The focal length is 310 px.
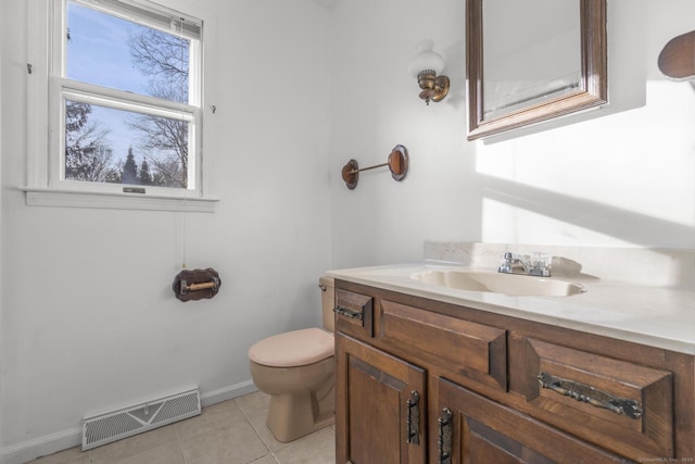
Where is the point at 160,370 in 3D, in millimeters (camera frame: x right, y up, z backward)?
(-1039, -765, -1739)

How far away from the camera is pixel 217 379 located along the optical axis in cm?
191

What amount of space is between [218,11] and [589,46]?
195 centimetres

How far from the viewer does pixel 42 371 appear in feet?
4.81

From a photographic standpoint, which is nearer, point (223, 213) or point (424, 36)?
point (424, 36)

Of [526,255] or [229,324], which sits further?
[229,324]

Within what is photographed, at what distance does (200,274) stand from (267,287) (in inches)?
17.4

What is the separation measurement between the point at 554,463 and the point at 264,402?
1.69m

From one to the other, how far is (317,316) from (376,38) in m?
1.89

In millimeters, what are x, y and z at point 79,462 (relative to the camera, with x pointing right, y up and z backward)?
(-1205, -1037, -1412)

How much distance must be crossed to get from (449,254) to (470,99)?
0.70 m

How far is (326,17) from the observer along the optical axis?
7.75 feet

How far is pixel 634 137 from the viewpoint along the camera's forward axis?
0.95 meters

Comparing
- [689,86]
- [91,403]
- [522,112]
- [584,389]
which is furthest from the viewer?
[91,403]

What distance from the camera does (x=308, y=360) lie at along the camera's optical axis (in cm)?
149

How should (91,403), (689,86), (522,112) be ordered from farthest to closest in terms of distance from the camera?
(91,403) > (522,112) > (689,86)

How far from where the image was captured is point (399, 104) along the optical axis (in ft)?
5.78

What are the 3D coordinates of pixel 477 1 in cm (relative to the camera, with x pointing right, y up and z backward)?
(56, 99, -135)

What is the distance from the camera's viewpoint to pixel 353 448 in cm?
110

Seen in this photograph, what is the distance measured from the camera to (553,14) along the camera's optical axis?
112 cm

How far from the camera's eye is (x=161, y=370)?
1742 mm

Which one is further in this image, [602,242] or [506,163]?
[506,163]

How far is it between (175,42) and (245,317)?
67.4 inches
